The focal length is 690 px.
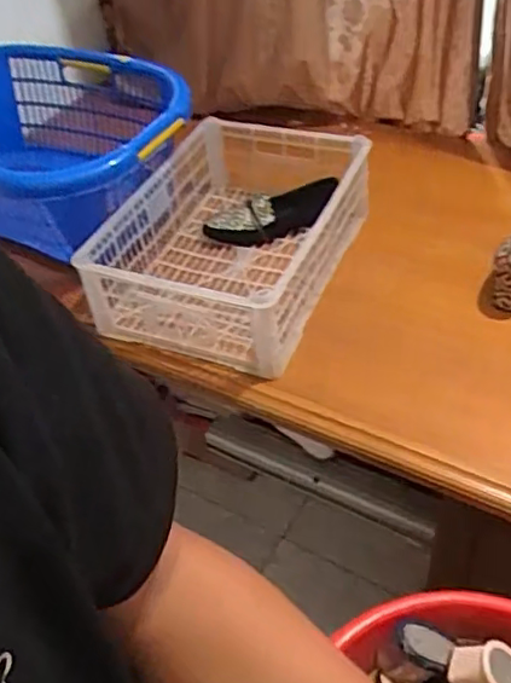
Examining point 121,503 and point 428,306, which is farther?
point 428,306

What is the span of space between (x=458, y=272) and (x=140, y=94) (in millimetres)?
662

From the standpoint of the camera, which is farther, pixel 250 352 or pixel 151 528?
pixel 250 352

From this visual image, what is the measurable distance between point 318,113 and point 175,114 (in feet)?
1.409

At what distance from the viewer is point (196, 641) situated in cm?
41.2

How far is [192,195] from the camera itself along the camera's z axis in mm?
1242

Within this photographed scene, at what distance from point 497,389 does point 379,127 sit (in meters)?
0.734

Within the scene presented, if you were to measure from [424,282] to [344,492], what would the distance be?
65.1 cm

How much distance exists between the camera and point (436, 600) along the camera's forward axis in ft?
2.748

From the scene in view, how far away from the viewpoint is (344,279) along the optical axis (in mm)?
1155

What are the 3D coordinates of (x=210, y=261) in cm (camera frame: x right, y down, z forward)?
(-7.6, -13.6, 117.3)

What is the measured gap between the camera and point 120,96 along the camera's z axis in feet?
4.299

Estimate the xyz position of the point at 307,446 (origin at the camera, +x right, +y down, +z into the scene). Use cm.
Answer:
(12.0, 24.2, 160.2)

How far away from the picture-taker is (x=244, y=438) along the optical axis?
65.96 inches

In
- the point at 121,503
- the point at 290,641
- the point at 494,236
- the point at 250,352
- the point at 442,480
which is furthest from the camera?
the point at 494,236

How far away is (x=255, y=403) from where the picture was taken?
0.966m

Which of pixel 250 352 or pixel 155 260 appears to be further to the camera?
pixel 155 260

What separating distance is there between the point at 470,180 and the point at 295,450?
737mm

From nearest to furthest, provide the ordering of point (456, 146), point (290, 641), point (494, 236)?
point (290, 641)
point (494, 236)
point (456, 146)

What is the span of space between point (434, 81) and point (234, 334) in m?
0.714

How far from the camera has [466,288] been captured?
106.0cm

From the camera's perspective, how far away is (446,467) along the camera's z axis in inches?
33.60

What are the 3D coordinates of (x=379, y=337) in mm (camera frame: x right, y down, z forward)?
(189, -6, 1050)
